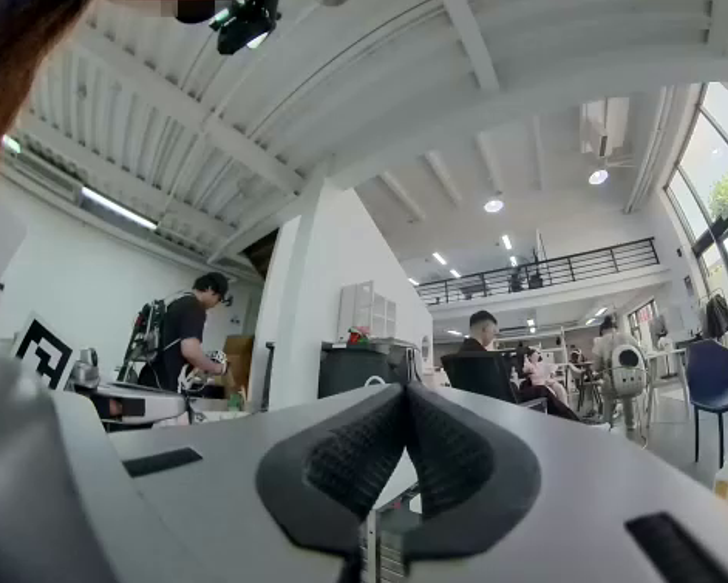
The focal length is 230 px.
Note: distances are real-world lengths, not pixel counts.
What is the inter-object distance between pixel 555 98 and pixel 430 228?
7111mm

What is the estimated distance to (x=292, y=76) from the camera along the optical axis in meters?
1.285

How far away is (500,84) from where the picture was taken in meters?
1.022

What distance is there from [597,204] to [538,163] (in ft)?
7.448

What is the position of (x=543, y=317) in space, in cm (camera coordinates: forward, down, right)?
(581.7, 91.3, 533.1)

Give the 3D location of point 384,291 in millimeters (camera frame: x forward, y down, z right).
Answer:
(3958, 4, 337)

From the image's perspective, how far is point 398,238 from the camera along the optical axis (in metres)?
8.549

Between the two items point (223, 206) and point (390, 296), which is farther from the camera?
point (390, 296)

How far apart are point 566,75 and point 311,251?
212.9cm

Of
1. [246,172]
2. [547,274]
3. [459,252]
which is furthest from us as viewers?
[459,252]

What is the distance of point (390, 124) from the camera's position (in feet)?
5.089

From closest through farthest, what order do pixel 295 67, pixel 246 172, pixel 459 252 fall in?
1. pixel 295 67
2. pixel 246 172
3. pixel 459 252

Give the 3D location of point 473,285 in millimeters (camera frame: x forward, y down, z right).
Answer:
(6921, -155, 3476)

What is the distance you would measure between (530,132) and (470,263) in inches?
174.41

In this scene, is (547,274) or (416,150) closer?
(416,150)

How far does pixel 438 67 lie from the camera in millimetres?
1098

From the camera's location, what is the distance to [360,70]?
1209 mm

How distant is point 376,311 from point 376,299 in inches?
7.54

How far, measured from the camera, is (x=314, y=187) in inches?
78.75

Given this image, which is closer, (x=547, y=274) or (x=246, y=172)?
(x=246, y=172)

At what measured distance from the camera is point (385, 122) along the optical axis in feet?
5.228

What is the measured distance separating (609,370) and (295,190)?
136.14 inches

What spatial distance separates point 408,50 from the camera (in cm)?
102.9
